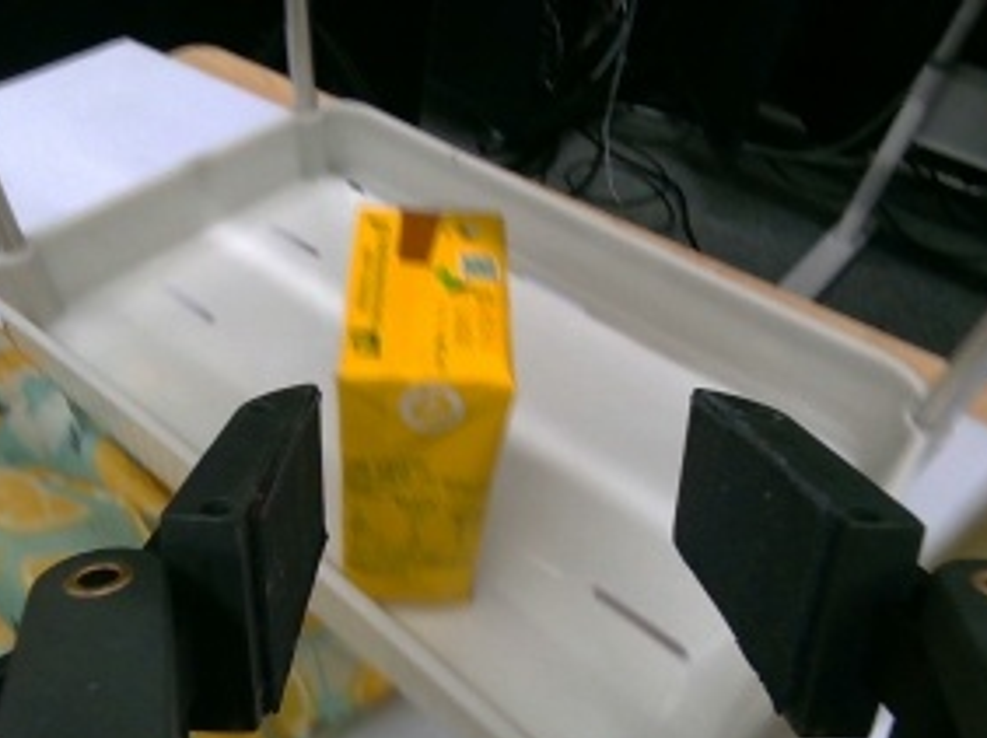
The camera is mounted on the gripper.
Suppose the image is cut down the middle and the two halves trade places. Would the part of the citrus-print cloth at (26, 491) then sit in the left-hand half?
No
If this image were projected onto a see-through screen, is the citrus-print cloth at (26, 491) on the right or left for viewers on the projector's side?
Left
